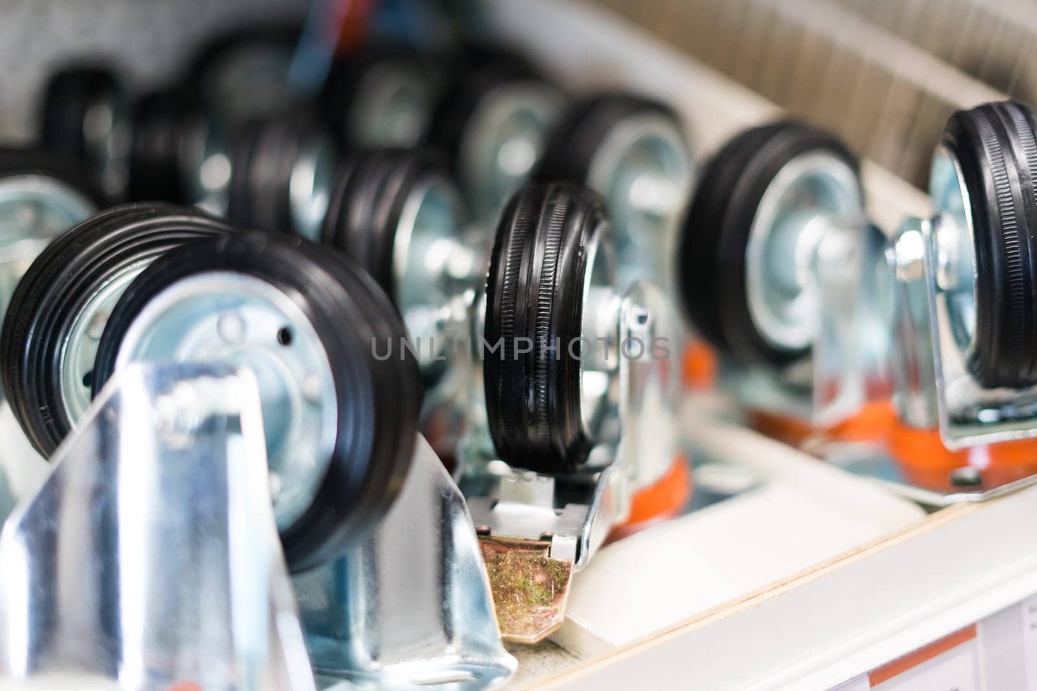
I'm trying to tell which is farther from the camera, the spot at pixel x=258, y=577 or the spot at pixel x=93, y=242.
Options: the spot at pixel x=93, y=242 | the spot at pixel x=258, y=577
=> the spot at pixel x=93, y=242
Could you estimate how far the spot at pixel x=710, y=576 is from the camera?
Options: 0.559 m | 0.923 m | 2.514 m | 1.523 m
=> 0.559 m
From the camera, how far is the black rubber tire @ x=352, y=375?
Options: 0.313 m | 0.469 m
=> 0.469 m
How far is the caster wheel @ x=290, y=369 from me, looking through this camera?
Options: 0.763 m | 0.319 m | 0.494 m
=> 0.494 m
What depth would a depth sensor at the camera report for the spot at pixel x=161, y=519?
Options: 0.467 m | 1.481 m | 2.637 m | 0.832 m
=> 0.467 m
